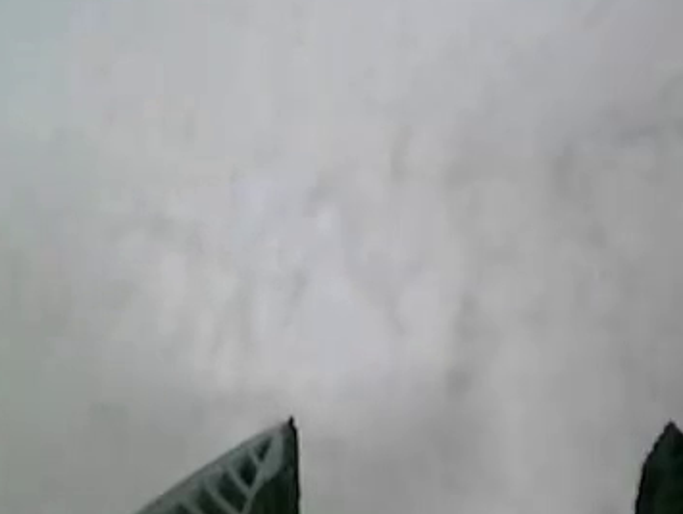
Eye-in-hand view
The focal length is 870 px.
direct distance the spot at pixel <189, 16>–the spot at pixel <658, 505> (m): 0.147
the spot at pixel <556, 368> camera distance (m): 0.161
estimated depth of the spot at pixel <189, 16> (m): 0.202
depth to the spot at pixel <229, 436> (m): 0.165
